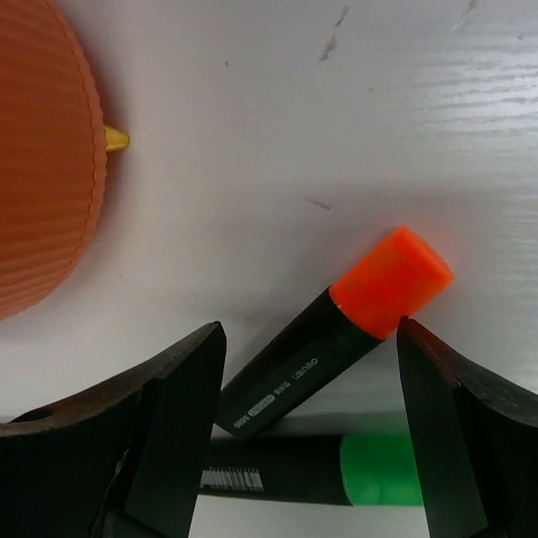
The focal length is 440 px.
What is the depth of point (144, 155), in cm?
17.2
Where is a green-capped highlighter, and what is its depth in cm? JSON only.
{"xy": [325, 470], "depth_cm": 16.2}
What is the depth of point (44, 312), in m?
0.203
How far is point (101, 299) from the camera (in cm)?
19.3
